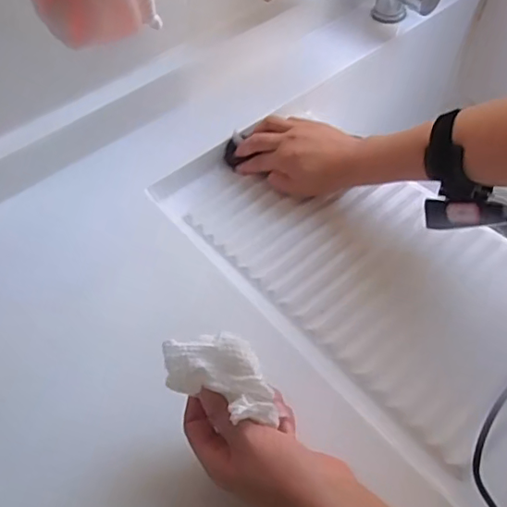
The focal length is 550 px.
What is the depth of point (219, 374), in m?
0.351
